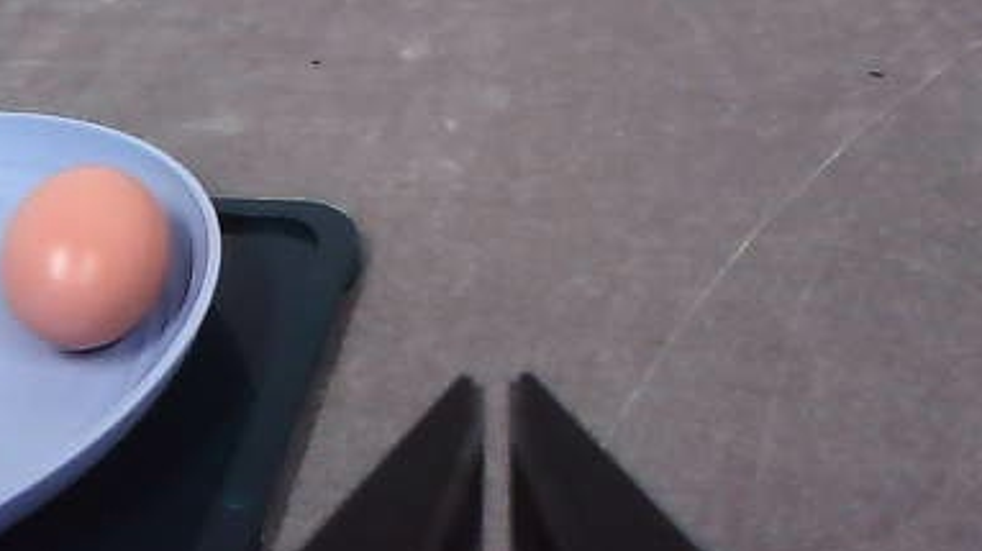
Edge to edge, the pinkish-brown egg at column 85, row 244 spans 45 millimetres.
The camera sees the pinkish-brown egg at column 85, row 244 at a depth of 295 millimetres.
